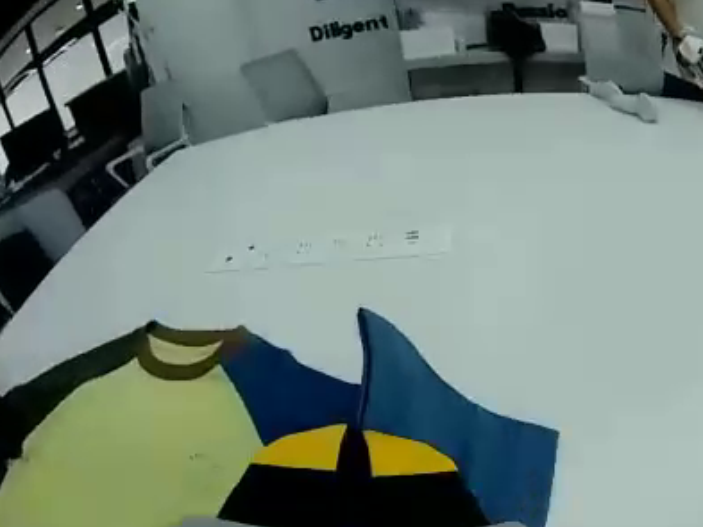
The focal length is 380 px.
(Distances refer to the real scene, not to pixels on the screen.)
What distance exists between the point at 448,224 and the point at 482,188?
4.6 cm

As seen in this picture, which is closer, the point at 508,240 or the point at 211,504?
the point at 211,504

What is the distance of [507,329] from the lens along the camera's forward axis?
0.167 meters

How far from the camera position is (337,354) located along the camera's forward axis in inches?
6.38

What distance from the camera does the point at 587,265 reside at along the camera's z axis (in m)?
0.190

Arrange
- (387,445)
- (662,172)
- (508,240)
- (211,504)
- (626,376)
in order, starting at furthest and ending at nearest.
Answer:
(662,172) > (508,240) > (626,376) > (211,504) > (387,445)

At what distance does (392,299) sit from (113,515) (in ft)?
0.544

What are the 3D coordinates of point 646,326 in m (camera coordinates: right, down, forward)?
(0.163, 0.036, 0.160)

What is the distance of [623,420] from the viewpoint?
12.9cm

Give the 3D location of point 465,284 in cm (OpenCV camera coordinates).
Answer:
(5.8, 1.1, 18.5)

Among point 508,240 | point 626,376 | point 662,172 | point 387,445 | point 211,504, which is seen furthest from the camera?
point 662,172

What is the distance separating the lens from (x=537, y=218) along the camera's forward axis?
217 mm

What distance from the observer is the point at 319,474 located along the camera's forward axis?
0.081 m

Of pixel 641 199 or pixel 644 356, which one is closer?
pixel 644 356

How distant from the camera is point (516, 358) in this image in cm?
15.7

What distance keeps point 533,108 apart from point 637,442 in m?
0.321

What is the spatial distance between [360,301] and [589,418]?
124 mm

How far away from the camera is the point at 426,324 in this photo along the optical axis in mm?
171

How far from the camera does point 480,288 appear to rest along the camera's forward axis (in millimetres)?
183

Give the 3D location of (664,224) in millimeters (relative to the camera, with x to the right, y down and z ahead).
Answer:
(240, -28, 214)

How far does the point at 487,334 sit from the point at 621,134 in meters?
0.308

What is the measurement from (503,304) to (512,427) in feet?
0.220

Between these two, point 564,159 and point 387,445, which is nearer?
point 387,445
